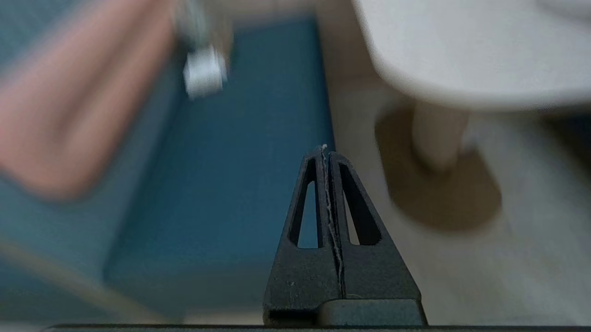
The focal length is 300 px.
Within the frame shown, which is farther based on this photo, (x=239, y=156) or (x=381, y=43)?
(x=239, y=156)

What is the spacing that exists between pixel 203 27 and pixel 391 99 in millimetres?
948

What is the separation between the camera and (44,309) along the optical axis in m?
0.774

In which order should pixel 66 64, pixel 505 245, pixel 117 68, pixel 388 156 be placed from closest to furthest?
pixel 66 64 < pixel 117 68 < pixel 505 245 < pixel 388 156

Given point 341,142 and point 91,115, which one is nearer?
point 91,115

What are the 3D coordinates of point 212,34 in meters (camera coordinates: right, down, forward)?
(-0.317, -0.509, 1.137)

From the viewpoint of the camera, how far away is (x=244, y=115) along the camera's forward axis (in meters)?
0.919

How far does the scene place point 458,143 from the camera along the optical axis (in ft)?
3.554

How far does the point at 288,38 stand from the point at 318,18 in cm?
36.5

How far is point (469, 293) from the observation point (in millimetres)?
898

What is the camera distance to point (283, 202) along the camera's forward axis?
67.4 cm

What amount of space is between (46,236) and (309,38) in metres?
1.031

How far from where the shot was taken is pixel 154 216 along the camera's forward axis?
71.6 cm

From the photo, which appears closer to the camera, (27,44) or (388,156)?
(27,44)

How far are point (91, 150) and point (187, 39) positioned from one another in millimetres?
744

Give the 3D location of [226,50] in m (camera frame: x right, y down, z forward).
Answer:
(-0.272, -0.466, 1.175)

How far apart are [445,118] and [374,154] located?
1.218ft

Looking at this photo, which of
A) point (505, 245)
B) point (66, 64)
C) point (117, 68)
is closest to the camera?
point (66, 64)

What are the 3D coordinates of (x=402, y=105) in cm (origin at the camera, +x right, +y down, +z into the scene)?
(52.5, -31.6, 149.5)

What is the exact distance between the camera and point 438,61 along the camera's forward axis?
0.424m

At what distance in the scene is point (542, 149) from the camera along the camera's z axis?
120.3cm

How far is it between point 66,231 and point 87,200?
7.6 cm

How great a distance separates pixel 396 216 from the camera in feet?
3.625
